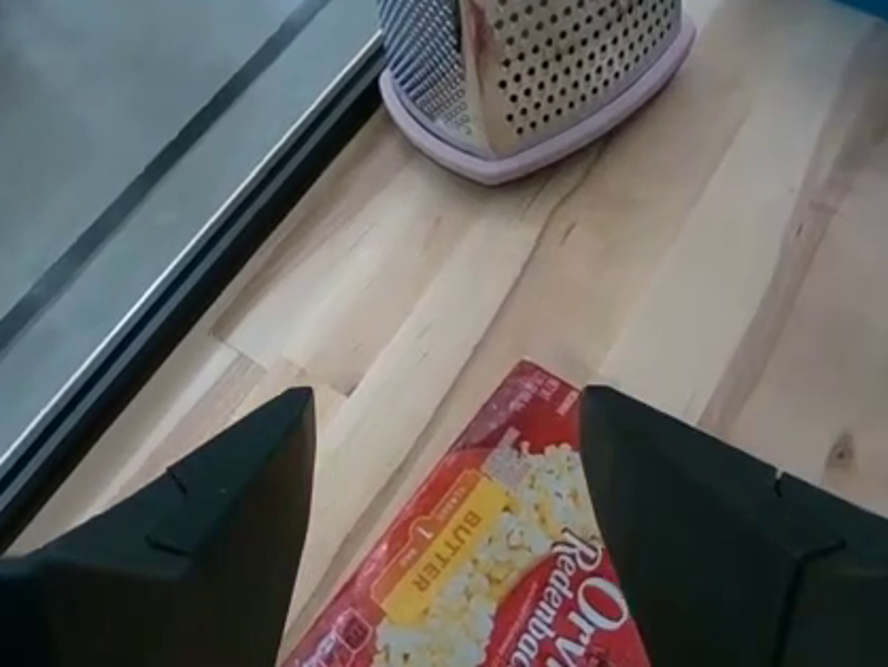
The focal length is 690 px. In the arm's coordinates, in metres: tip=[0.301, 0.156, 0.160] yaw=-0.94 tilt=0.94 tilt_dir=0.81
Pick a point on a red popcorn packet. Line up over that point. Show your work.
Red popcorn packet: at (481, 551)
Where the gripper would land: (531, 582)
Offset right in the image ≈ -0.017 m
Offset up in the image ≈ 0.012 m
Image right, in the arm's axes = (cos(yaw), sin(yaw)) = (cos(-0.94), sin(-0.94)) = (0.590, -0.808)
Image up, in the arm's axes = (-sin(yaw), cos(yaw)) = (0.808, 0.590)
Move = offset right × image right + offset up × image up = -0.017 × (0.590, -0.808) + 0.012 × (0.808, 0.590) = (0.000, 0.021) m
Goal = tip + move = (0.301, 0.156) + (0.000, 0.021) = (0.301, 0.177) m
Distance to move = √(0.000² + 0.021²) = 0.021 m
Already lined up (within 0.02 m)? 0.021 ≥ 0.02, so no
